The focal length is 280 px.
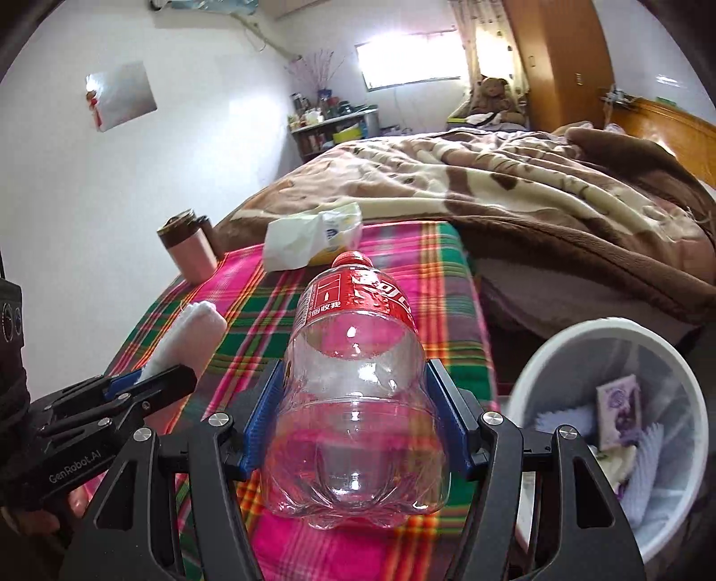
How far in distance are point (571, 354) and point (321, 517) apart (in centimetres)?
25.3

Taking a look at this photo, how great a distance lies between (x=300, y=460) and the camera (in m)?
0.07

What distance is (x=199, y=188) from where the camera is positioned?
54.19 inches

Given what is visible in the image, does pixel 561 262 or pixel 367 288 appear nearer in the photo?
pixel 367 288

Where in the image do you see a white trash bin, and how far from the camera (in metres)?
(559,357), 0.193 metres

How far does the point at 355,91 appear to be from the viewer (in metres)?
2.10

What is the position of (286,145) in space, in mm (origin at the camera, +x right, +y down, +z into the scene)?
(-562, -1327, 2109)

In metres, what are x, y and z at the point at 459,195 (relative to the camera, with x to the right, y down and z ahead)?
(0.268, -0.250, 0.614)

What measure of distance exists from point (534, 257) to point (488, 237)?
0.301 ft

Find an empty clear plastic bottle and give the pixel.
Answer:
(358,402)

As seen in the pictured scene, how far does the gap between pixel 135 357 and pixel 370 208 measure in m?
0.58

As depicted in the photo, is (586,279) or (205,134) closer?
(586,279)

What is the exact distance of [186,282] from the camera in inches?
19.75

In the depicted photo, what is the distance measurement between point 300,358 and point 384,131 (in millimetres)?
2692

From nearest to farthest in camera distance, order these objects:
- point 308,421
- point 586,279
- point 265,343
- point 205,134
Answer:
point 308,421
point 265,343
point 586,279
point 205,134

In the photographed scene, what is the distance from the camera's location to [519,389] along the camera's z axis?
6.96 inches

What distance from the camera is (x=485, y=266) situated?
0.45 m

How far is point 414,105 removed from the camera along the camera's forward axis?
2053 mm

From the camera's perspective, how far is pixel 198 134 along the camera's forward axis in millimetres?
1281
